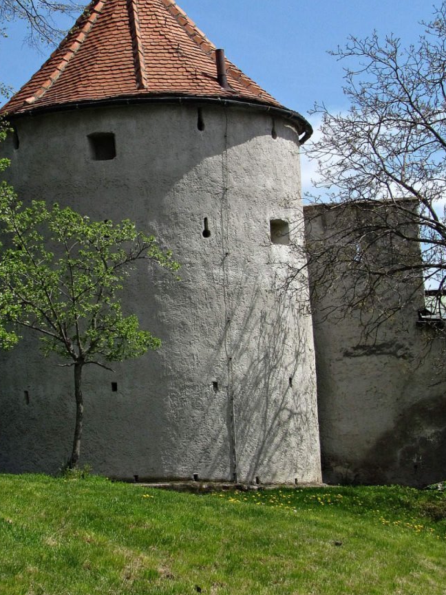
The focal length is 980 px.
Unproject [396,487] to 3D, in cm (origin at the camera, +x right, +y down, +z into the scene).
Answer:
(291, 320, 1671)

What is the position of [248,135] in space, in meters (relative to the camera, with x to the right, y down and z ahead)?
(0.45, -2.83, 17.03)

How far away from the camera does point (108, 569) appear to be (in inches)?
312

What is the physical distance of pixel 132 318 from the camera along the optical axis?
1416 centimetres

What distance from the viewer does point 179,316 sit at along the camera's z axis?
15863 mm

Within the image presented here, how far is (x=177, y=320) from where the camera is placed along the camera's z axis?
15.8 meters

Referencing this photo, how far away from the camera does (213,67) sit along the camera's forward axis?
17.5m

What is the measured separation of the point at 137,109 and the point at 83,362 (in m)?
4.63

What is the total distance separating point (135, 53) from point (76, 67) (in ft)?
3.70

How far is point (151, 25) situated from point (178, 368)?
21.8 feet

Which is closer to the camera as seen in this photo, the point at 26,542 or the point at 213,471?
the point at 26,542

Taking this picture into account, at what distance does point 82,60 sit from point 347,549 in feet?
34.9

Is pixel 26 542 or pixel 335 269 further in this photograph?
pixel 335 269

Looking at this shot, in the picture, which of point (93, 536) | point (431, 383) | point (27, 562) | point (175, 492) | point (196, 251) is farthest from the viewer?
point (431, 383)

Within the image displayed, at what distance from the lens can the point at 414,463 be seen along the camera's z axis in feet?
63.3

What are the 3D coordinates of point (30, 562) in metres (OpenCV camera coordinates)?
(-1.50, 2.06, 7.58)

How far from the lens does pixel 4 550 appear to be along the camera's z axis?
7.72m

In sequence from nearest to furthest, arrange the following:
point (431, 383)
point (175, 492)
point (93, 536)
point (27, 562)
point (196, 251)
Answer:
1. point (27, 562)
2. point (93, 536)
3. point (175, 492)
4. point (196, 251)
5. point (431, 383)

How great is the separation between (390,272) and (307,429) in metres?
3.95

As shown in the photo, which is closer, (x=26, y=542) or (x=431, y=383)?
(x=26, y=542)

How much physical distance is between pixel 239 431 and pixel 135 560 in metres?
7.61

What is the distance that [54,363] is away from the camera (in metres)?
16.0

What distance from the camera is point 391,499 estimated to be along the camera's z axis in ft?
50.1
